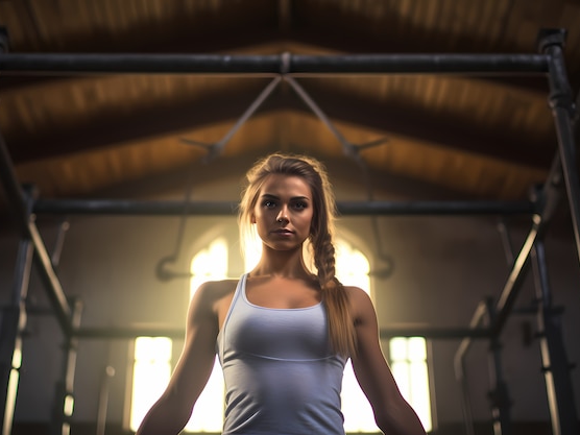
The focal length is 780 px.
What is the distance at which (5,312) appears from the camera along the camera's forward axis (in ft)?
16.5

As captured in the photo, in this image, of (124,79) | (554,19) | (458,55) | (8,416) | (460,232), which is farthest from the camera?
(460,232)

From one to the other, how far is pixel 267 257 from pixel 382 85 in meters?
6.49

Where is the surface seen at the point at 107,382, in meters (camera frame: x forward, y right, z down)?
(8.01, -1.88, 1.70)

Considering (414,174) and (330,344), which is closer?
(330,344)

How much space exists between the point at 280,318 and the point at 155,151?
751cm

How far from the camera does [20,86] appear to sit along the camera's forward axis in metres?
6.65

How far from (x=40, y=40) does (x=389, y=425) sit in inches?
226

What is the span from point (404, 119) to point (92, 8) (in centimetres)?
336

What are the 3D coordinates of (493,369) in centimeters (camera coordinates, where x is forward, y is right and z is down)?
(639, 167, 125)

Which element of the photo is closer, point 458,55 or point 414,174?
point 458,55

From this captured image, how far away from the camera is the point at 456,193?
364 inches

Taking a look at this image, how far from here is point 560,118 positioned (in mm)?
3472

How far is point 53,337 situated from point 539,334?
207 inches

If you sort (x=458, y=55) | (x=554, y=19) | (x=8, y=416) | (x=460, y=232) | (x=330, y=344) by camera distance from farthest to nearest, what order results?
(x=460, y=232) > (x=554, y=19) > (x=8, y=416) > (x=458, y=55) > (x=330, y=344)

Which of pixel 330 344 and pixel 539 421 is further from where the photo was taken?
pixel 539 421

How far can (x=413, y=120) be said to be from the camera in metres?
8.01

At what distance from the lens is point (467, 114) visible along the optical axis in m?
7.69

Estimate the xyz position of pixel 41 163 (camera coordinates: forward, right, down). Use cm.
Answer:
(773, -248, -54)

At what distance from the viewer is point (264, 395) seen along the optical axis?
1.22 meters

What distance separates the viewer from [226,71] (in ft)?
12.6

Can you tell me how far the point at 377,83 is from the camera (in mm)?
7708

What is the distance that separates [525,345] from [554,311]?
12.0ft
